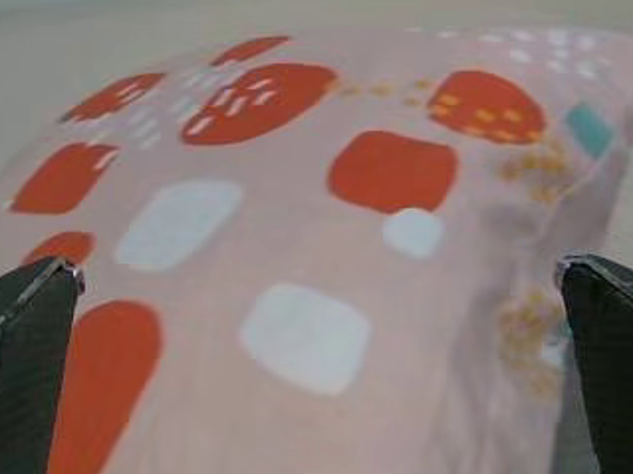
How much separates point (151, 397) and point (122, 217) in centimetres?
10.7

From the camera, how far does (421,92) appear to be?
39.4cm

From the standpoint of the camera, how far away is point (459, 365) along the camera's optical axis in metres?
0.279

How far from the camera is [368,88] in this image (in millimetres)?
398

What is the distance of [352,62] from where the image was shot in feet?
1.408

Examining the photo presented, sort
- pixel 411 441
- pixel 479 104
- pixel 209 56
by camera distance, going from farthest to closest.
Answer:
1. pixel 209 56
2. pixel 479 104
3. pixel 411 441

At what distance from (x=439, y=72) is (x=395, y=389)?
206 mm

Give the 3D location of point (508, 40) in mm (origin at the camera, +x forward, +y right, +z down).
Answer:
(465, 108, -111)

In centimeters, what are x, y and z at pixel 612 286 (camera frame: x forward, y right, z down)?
(10.2, 3.6, 0.6)

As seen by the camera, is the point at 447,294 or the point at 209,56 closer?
the point at 447,294

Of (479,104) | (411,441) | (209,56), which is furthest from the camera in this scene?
(209,56)

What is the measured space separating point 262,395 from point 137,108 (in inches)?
9.33

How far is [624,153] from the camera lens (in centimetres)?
45.4

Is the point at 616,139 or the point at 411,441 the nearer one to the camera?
the point at 411,441

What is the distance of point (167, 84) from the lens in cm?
46.4

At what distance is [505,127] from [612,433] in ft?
0.984

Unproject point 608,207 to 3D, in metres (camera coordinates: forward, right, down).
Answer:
(0.451, 0.157, -0.016)

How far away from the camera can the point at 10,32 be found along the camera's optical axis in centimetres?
84.7

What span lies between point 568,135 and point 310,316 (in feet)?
0.669

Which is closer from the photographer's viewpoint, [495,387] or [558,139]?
[495,387]

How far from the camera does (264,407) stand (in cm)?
25.4

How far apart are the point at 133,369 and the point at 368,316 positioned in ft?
0.262

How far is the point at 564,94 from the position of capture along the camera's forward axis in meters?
0.437
